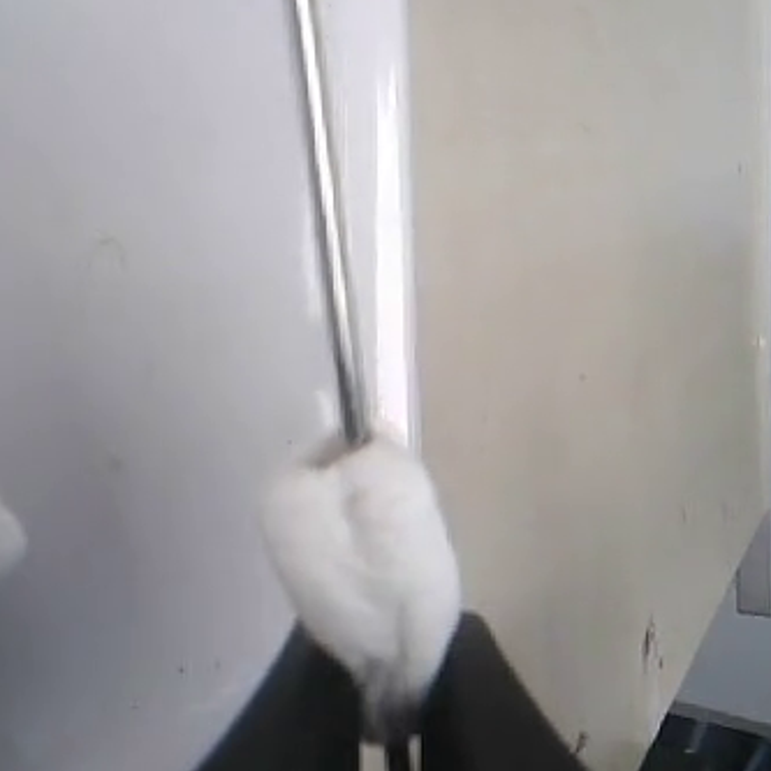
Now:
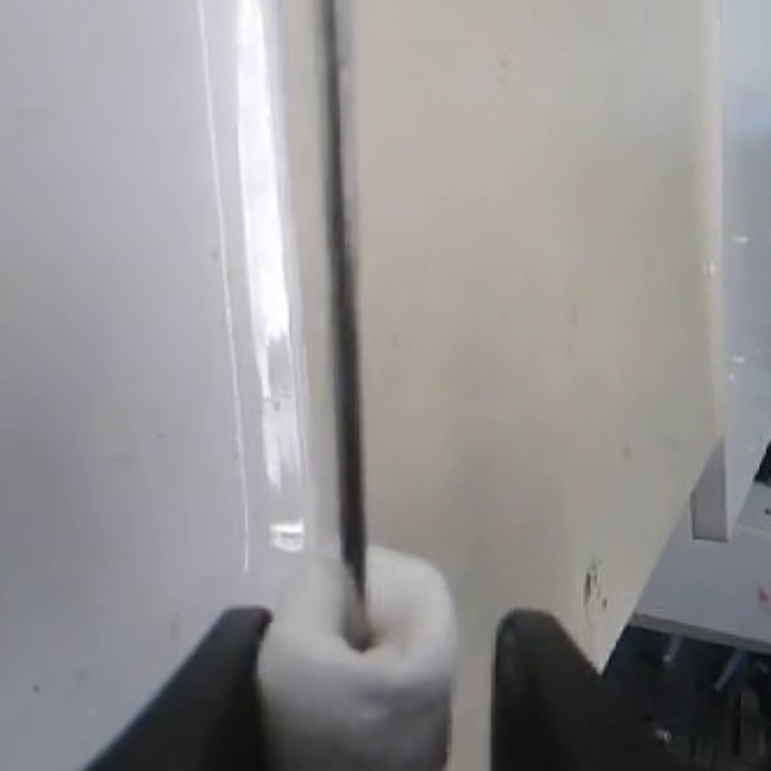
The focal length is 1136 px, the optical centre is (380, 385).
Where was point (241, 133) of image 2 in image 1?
[371, 167]
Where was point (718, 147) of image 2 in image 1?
[768, 224]
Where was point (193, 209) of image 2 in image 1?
[328, 234]
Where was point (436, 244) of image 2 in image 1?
[523, 290]
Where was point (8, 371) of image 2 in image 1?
[176, 366]
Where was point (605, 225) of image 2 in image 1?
[668, 289]
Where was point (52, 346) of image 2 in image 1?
[211, 347]
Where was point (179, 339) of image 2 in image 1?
[312, 353]
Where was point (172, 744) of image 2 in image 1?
on the gripper
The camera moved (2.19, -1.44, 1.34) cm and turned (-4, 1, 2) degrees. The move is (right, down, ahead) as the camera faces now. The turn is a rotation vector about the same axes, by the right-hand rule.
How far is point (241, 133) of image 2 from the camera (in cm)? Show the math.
Same point in image 1: (371, 167)
Lens distortion: small
With the camera's turn undone = (371, 167) rotated by (4, -1, -2) degrees = (342, 84)
Shift in x = 342 - 241 = 101 px
Pixels from centre = 342 - 380 = -38 px
Depth = (focal length × move right - pixels from centre × move ahead) / shift = (1136 × 2.19 - (-38) × 1.34) / 101 = (2487.84 - (-50.92)) / 101 = 2538.76 / 101 = 25.1 cm
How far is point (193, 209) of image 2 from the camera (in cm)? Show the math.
Same point in image 1: (328, 234)
Lens distortion: small
With the camera's turn undone = (328, 234) rotated by (4, -1, -2) degrees = (301, 155)
Shift in x = 301 - 193 = 108 px
Pixels from centre = 301 - 380 = -79 px
Depth = (focal length × move right - pixels from centre × move ahead) / shift = (1136 × 2.19 - (-79) × 1.34) / 108 = (2487.84 - (-105.86)) / 108 = 2593.7 / 108 = 24.0 cm
